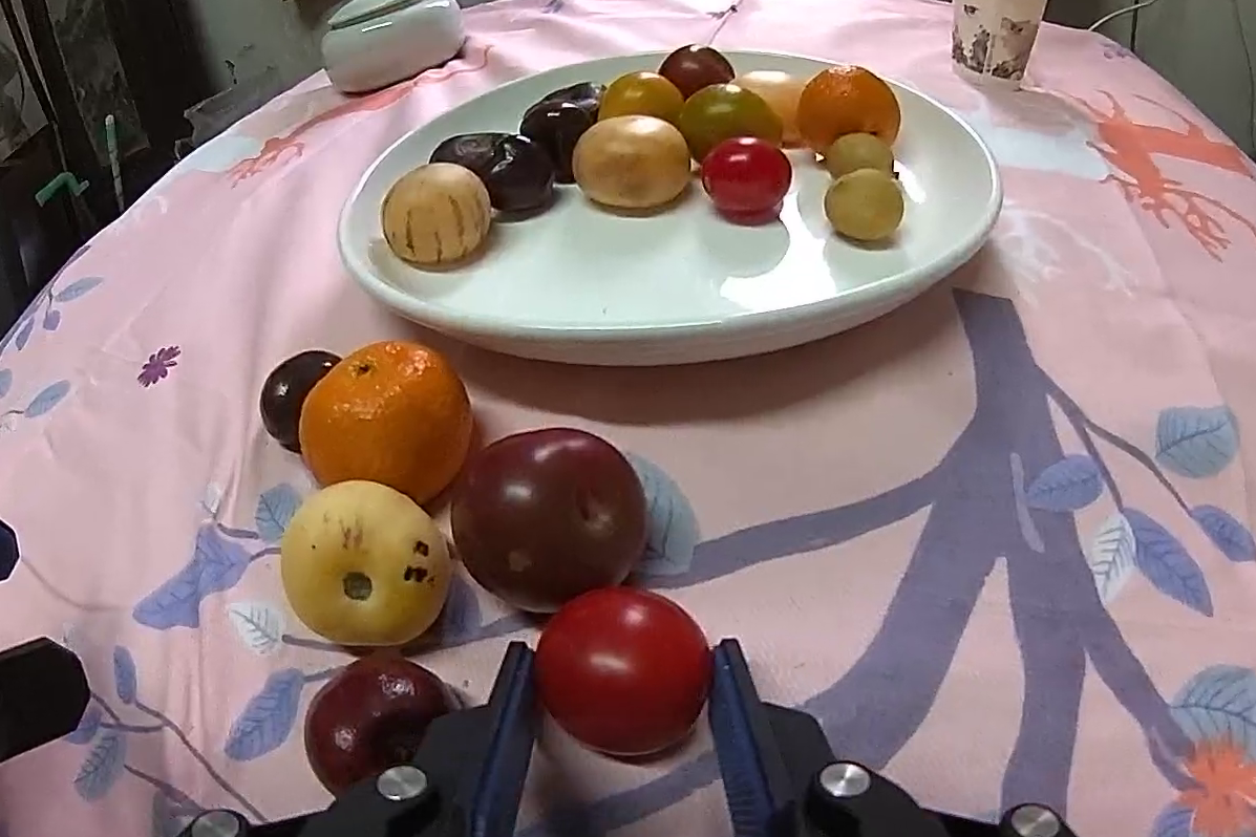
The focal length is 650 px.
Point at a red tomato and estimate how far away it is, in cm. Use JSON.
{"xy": [619, 662], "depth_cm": 10.9}
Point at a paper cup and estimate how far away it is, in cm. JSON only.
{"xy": [998, 8], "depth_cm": 27.0}
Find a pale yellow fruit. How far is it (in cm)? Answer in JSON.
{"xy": [362, 557], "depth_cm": 12.4}
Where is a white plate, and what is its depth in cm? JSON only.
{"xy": [572, 283], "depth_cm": 21.2}
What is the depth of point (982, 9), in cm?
27.8
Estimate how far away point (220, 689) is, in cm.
13.9
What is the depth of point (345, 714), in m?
0.108
